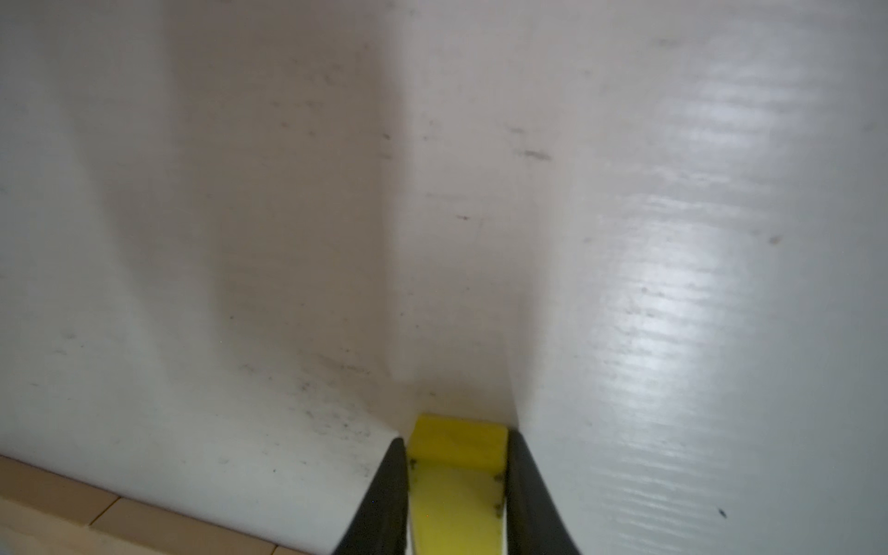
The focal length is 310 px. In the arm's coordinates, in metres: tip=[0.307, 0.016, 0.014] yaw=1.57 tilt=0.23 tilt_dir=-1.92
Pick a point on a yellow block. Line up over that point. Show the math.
Yellow block: pixel (454, 449)
Where the gripper would land: (451, 450)
Offset right in the image ~ 0.002 m
Offset up in the image ~ 0.007 m
Image right, in the arm's axes = (cos(yaw), sin(yaw)) = (cos(1.57), sin(1.57)) = (0.001, 1.000)
Image up, in the arm's axes = (-sin(yaw), cos(yaw)) = (-1.000, 0.001)
Move = offset right * image right + offset up * image up = 0.002 * (0.001, 1.000) + 0.007 * (-1.000, 0.001) = (-0.007, 0.002) m
Goal = tip + move = (0.307, 0.016) + (-0.007, 0.002) = (0.300, 0.018) m
Distance to move = sqrt((-0.007)**2 + 0.002**2) = 0.007 m
Already lined up (within 0.02 m)? 0.007 < 0.02, so yes
